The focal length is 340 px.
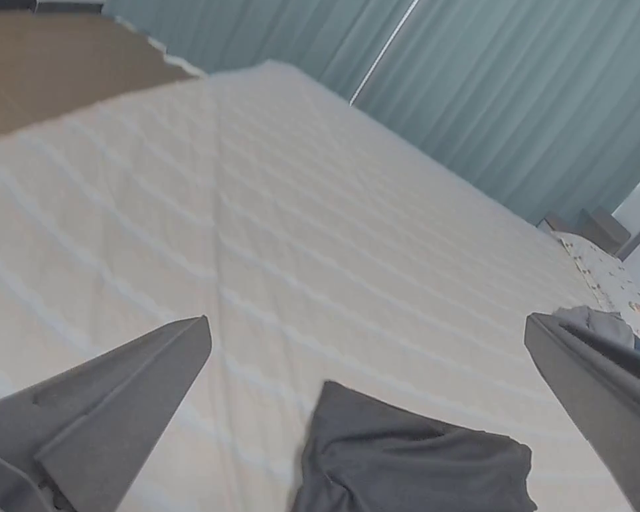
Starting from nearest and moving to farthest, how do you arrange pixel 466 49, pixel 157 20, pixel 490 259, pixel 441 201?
pixel 490 259, pixel 441 201, pixel 466 49, pixel 157 20

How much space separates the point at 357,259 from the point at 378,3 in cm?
134.0

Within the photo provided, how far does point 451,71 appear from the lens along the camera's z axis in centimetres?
139.2

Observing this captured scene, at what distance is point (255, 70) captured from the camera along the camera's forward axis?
1.039 meters

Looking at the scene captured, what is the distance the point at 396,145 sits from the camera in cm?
123.8

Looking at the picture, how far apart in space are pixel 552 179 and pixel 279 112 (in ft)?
5.129

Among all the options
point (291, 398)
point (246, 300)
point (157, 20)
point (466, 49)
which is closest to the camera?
point (291, 398)

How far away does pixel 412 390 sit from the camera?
455 millimetres

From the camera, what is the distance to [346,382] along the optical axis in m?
0.416

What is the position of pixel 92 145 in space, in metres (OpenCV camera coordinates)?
(-0.329, -0.136, 0.433)

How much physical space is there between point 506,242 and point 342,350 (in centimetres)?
88.3

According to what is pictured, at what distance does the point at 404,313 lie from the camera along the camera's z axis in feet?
1.841

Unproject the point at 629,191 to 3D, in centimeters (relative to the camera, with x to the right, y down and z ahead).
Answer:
(182.7, -26.3, 155.4)

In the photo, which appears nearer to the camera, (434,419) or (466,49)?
(434,419)

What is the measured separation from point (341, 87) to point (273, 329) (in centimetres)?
145.1

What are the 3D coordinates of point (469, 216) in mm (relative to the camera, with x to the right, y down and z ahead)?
(494, -116, 1082)

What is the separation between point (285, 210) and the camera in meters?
0.587

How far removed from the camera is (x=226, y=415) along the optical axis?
322mm

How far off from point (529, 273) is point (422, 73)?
1046mm

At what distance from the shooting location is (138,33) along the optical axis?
1634 mm

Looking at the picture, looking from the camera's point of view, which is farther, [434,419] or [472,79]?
[472,79]

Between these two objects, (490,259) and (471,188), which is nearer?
(490,259)

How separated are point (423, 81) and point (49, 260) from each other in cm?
160.7
